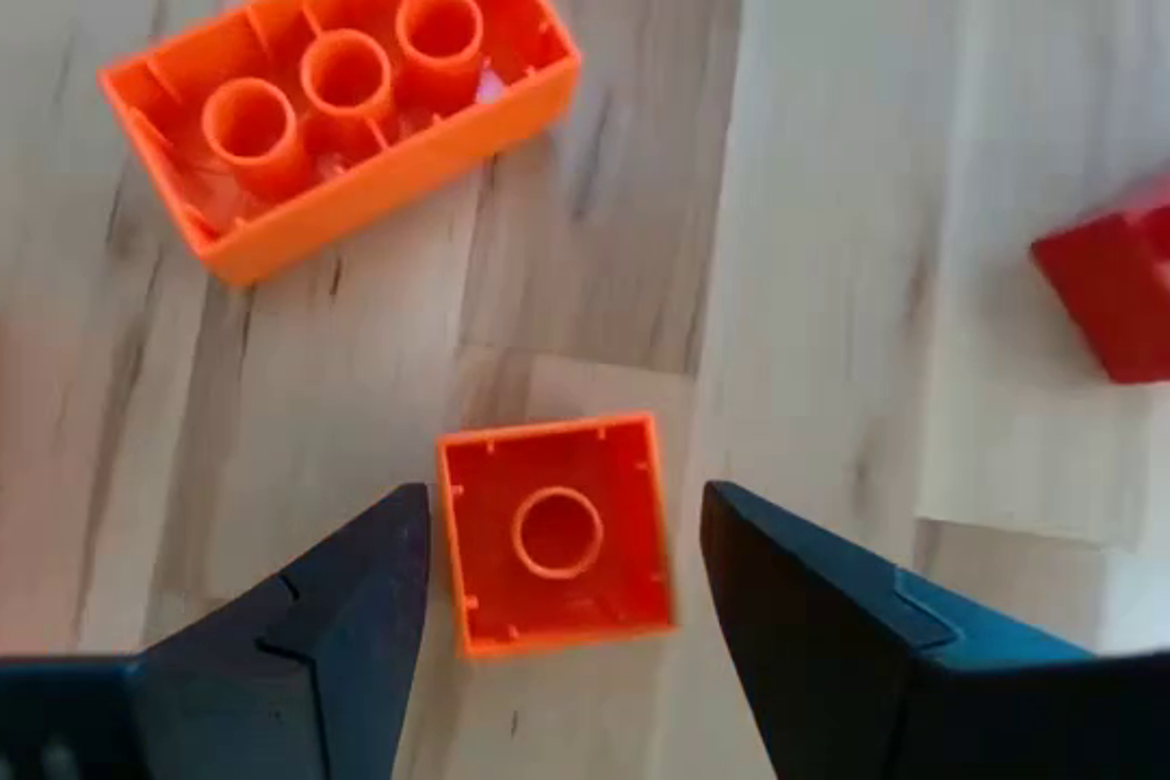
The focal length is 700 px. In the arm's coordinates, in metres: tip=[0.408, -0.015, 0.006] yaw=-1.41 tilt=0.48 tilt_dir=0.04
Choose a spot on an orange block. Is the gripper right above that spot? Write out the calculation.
Orange block: at (549, 486)
Spot straight below the gripper: (568, 509)
Error right in the image ≈ -0.003 m
Error up in the image ≈ 0.005 m
Image right, in the arm's axes = (cos(yaw), sin(yaw)) = (cos(-1.41), sin(-1.41)) = (0.160, -0.987)
Image up, in the arm's axes = (-sin(yaw), cos(yaw)) = (0.987, 0.160)
Move = error right · image right + error up · image up = -0.003 · (0.160, -0.987) + 0.005 · (0.987, 0.160) = (0.004, 0.004) m
Target = tip + move = (0.408, -0.015) + (0.004, 0.004) = (0.412, -0.011) m
Distance to move = √(0.004² + 0.004²) = 0.006 m
Lined up (within 0.02 m)? 0.006 < 0.02, so yes
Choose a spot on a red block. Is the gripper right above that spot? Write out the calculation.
Red block: at (1112, 263)
Spot straight below the gripper: (568, 509)
Error right in the image ≈ 0.094 m
Error up in the image ≈ 0.042 m
Image right, in the arm's axes = (cos(yaw), sin(yaw)) = (cos(-1.41), sin(-1.41)) = (0.160, -0.987)
Image up, in the arm's axes = (-sin(yaw), cos(yaw)) = (0.987, 0.160)
Move = error right · image right + error up · image up = 0.094 · (0.160, -0.987) + 0.042 · (0.987, 0.160) = (0.056, -0.086) m
Target = tip + move = (0.408, -0.015) + (0.056, -0.086) = (0.464, -0.101) m
Distance to move = √(0.056² + (-0.086)²) = 0.103 m
Lined up (within 0.02 m)? 0.103 ≥ 0.02, so no
